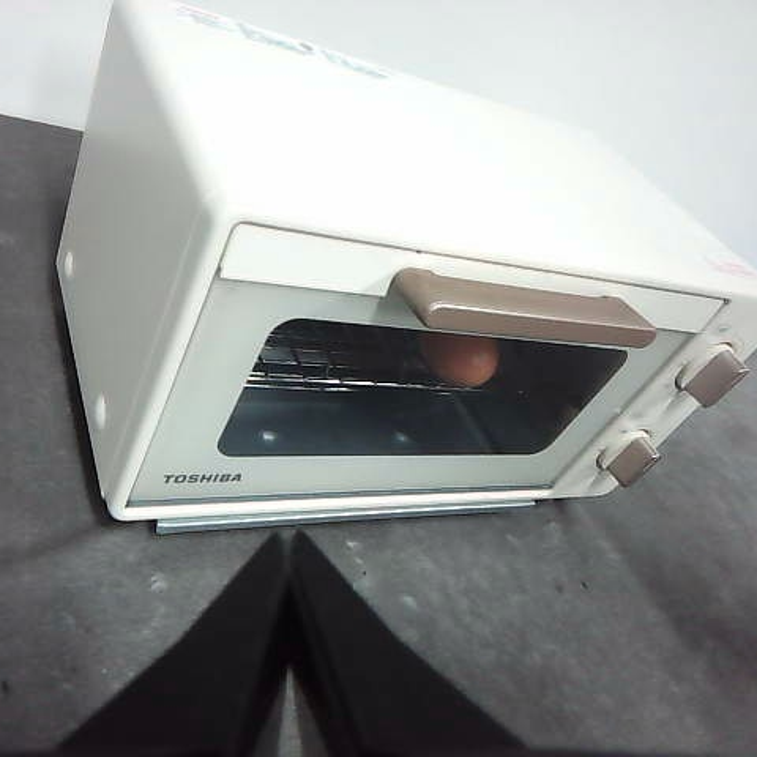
Find the gripper displacement, left-right and up-down in the camera view, that aligns it with the tan handle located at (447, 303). No need to be exact.
Right: 2 inches, up: 0 inches

What's the distance between the gripper's fingertips and the egg? No need to be exact.
Approx. 12 inches

Would the gripper have to move left or right to meet the toaster oven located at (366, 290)?
Right

Robot self-check: advance 9 inches in gripper direction; still short of the toaster oven? Answer yes or no.
No

